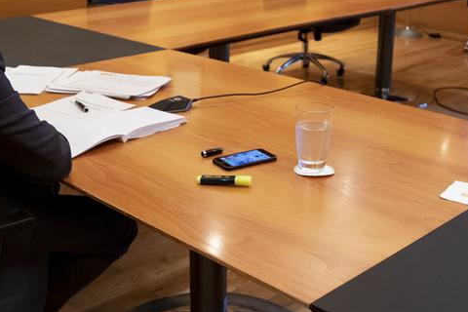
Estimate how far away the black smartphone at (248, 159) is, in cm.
174.7
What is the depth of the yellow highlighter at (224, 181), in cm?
162.0
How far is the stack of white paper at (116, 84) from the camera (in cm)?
234.4
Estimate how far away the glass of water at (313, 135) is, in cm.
168.3
